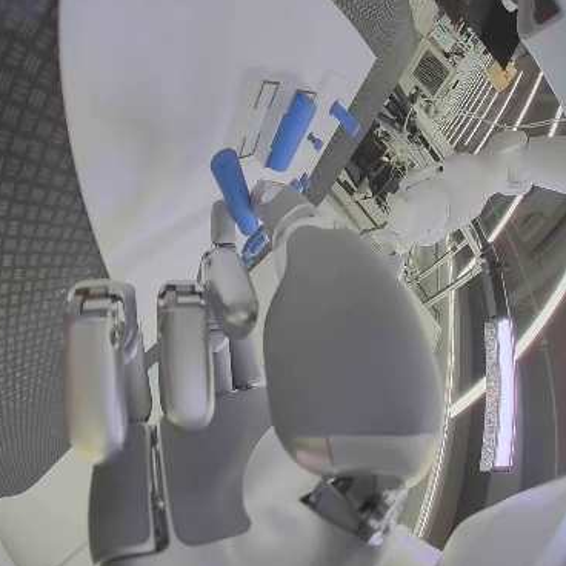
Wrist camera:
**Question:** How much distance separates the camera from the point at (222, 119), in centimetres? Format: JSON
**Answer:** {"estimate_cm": 12.0}

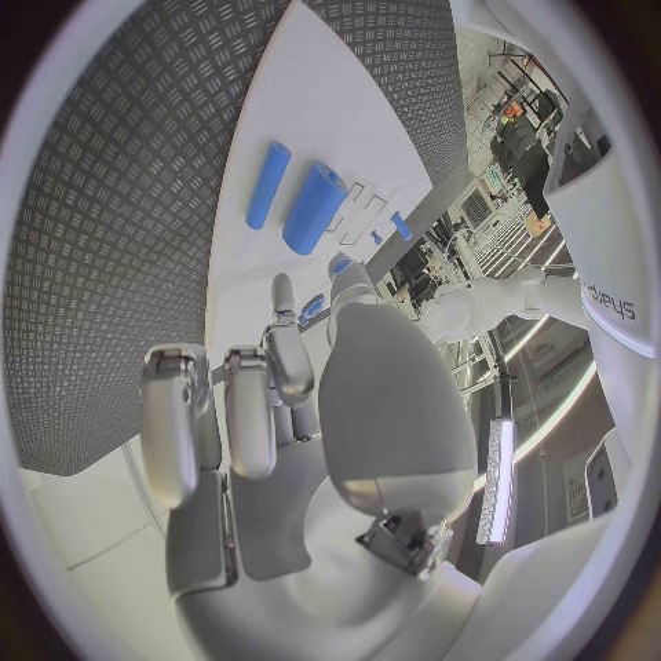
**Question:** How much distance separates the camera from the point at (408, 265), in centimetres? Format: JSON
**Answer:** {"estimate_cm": 195.5}

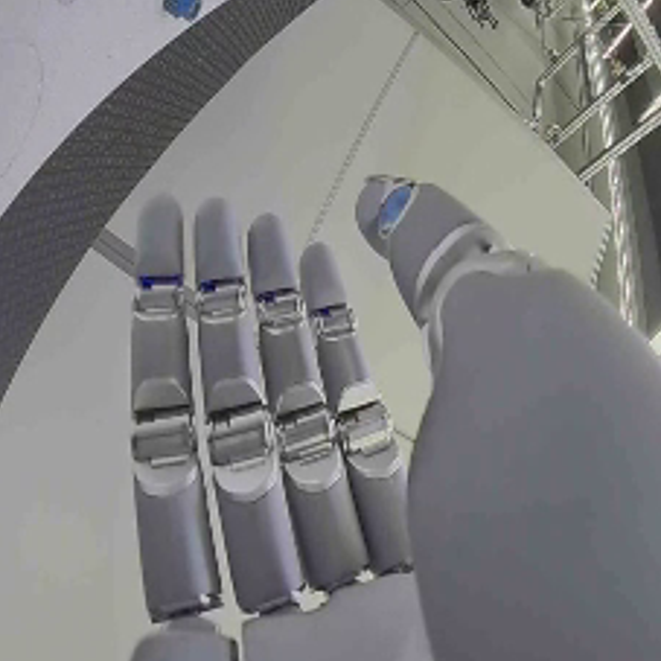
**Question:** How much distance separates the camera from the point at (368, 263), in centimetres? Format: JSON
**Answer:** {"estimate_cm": 108.4}

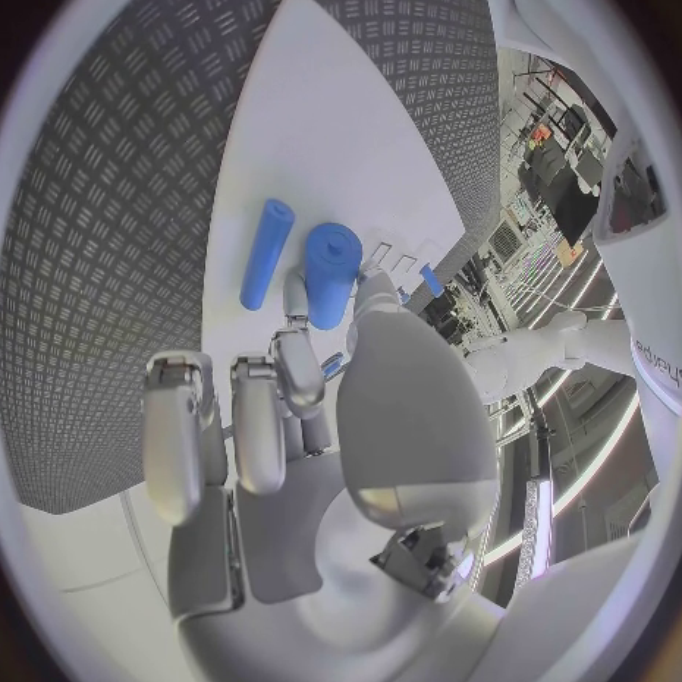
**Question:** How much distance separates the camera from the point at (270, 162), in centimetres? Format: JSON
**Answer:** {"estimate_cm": 6.5}

